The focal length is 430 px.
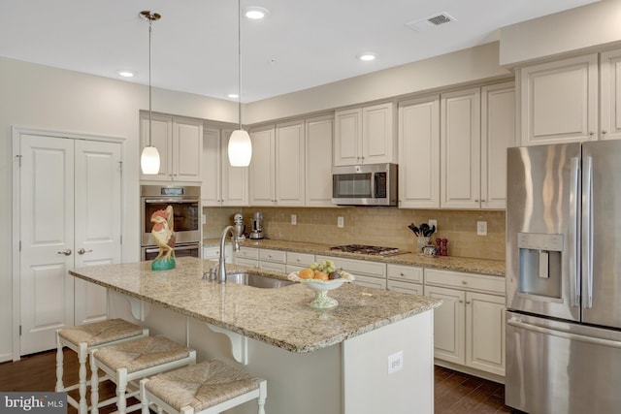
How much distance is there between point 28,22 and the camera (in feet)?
9.88

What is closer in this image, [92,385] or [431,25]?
[92,385]

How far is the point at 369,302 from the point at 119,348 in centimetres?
136

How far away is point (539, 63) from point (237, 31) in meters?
2.14

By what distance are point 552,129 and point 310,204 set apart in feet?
8.92

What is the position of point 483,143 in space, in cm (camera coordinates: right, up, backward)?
(145, 54, -359)

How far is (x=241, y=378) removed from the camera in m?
1.93

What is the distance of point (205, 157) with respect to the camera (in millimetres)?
5430

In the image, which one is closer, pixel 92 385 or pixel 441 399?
pixel 92 385

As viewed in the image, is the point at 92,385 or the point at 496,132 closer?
the point at 92,385

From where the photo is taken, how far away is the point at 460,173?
12.2 feet

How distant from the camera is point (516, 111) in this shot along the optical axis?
3.05 meters

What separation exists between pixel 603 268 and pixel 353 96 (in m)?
2.71

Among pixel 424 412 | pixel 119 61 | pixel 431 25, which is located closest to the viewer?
pixel 424 412

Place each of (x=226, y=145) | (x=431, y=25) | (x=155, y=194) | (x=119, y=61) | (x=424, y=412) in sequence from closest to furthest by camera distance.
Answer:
1. (x=424, y=412)
2. (x=431, y=25)
3. (x=119, y=61)
4. (x=155, y=194)
5. (x=226, y=145)

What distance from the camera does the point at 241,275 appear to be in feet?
10.4

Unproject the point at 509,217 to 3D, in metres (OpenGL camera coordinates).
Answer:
(1.31, -0.07, -2.81)

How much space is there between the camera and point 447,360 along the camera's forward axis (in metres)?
3.54

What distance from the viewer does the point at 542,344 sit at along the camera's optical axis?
8.87 feet

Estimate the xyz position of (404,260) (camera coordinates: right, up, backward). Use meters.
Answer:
(0.82, -0.47, -3.76)

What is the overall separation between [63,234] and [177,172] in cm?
136

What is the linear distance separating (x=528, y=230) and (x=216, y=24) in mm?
2516

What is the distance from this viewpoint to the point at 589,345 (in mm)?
2523
